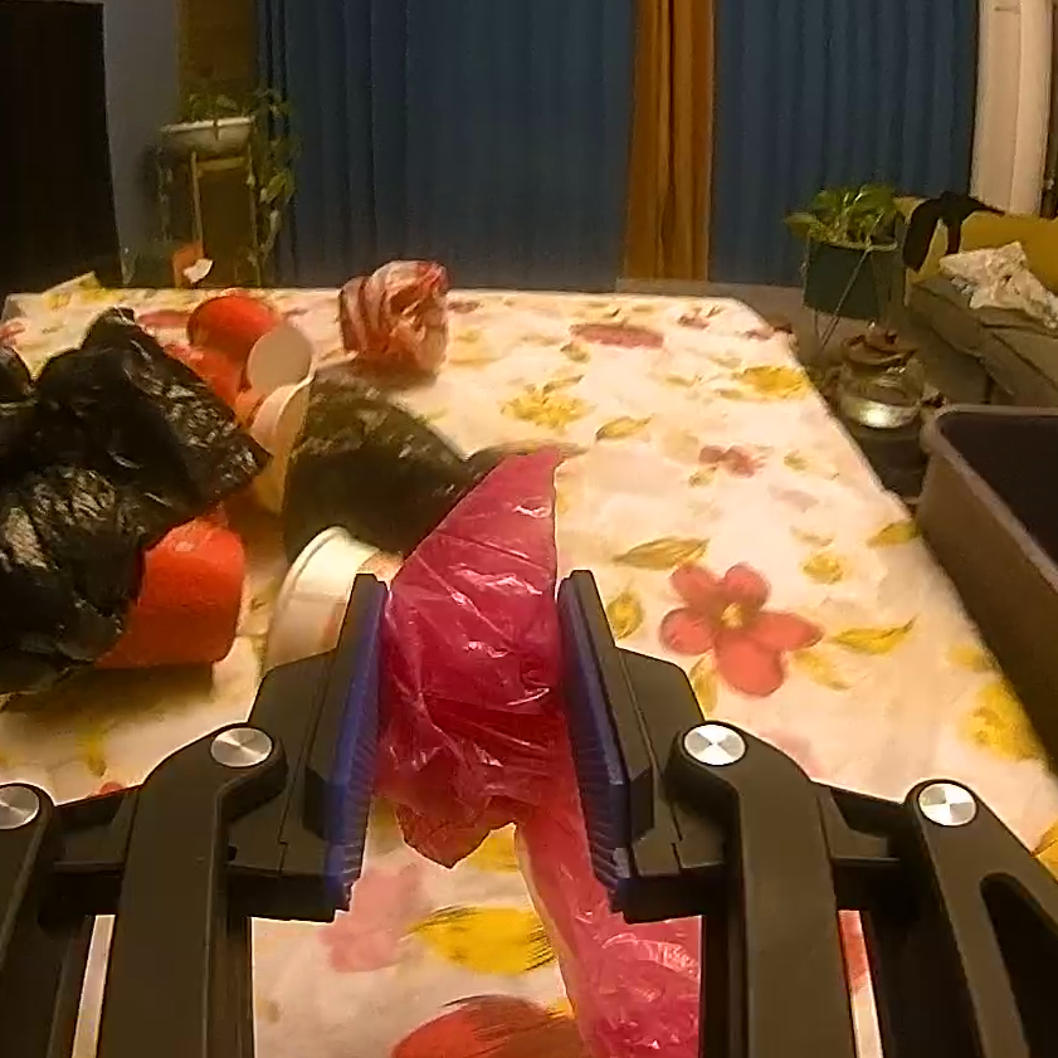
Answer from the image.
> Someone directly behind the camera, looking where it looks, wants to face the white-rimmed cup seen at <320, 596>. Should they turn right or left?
Left
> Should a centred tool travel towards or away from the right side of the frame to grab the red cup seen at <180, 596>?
Away from
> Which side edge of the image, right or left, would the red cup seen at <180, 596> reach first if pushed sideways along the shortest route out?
Left
